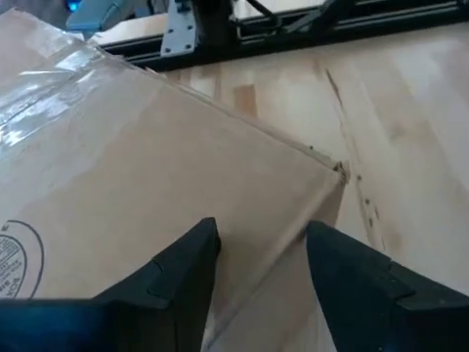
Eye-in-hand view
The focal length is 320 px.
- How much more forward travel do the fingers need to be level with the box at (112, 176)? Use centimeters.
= 3.3
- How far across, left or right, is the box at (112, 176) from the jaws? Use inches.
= left: 2.4
